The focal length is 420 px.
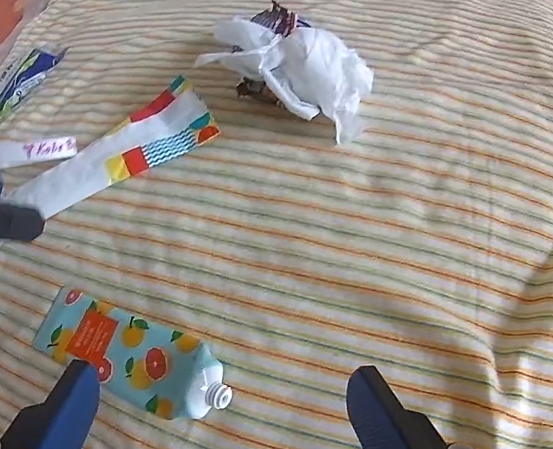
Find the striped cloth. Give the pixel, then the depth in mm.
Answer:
[449,226], 183 mm

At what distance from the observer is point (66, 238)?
210 millimetres

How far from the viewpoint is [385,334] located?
6.36 inches

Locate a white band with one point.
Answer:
[27, 151]

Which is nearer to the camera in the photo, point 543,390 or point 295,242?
point 543,390

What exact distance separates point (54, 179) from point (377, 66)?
0.206 m

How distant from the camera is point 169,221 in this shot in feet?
0.668

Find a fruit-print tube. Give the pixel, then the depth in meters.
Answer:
[134, 353], 0.165 meters

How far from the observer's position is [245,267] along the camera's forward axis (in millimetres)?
186

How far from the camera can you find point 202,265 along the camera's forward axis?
0.189 metres

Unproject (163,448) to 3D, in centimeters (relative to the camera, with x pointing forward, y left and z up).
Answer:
(14.9, 4.5, -9.3)

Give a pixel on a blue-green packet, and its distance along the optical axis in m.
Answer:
[12,76], 0.293 m

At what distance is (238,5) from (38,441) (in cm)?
31.7

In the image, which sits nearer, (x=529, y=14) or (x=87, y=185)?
(x=87, y=185)

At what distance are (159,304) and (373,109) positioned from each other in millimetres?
153

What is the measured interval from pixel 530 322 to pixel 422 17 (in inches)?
8.58

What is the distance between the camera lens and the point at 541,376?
139 millimetres

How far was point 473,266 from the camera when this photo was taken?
6.77 inches

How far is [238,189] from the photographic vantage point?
8.16 inches

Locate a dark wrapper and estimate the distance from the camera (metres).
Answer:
[278, 19], 0.230 metres

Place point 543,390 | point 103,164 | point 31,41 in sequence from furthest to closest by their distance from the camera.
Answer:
point 31,41, point 103,164, point 543,390

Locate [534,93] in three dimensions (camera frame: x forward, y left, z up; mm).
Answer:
(215, -164, 84)
